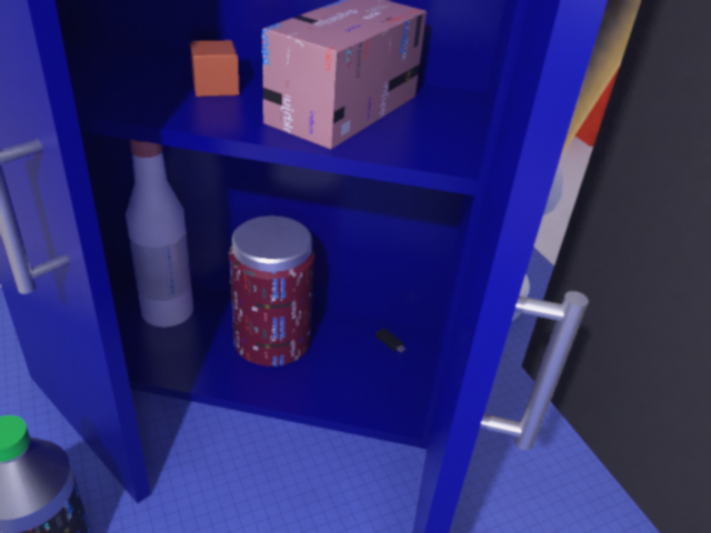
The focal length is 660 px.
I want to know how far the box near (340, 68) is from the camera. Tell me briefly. 474 mm or so.
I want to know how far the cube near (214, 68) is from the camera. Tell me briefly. 553 mm or so.
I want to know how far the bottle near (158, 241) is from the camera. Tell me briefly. 701 mm or so.
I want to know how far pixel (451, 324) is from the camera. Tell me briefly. 575 mm or so.
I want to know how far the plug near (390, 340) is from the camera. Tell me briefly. 775 mm or so.
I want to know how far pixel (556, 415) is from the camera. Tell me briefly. 730 mm or so.
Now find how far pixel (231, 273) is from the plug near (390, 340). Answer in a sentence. That's roughly 207 mm.
